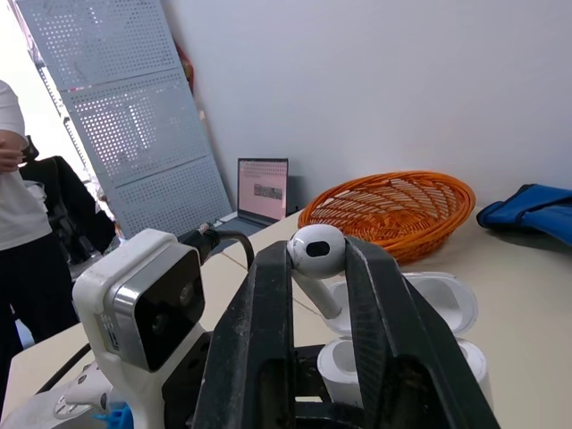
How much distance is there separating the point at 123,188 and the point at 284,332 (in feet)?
4.997

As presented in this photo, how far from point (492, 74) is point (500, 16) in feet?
0.260

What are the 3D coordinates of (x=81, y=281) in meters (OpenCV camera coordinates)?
(-0.081, 0.025, 0.136)

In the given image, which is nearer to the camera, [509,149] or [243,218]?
[509,149]

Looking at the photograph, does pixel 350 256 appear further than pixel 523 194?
No

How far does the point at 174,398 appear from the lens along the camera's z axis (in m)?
0.141

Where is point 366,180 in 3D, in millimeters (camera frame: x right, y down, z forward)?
(160, -71, 701)

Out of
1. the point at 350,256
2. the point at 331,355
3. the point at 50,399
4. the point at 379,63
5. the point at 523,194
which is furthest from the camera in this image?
the point at 379,63

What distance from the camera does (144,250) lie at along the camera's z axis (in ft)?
0.475

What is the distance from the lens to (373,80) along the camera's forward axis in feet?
2.351

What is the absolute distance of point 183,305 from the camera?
0.150 m

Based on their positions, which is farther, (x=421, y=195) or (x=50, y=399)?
(x=421, y=195)

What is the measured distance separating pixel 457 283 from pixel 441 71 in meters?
0.587

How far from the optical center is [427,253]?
1.736 feet

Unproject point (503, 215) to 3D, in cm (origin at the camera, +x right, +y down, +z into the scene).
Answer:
(31.6, -0.1, 50.5)

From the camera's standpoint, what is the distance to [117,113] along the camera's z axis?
1.362 metres

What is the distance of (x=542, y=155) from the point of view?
521 mm

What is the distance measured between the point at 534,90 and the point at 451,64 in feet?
0.449

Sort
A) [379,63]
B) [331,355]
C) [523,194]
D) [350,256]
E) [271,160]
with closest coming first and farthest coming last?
[350,256]
[331,355]
[523,194]
[379,63]
[271,160]

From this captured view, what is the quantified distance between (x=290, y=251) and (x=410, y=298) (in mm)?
39

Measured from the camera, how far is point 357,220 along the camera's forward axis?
677mm

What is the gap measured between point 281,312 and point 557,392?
0.360 metres

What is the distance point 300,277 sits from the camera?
106 mm
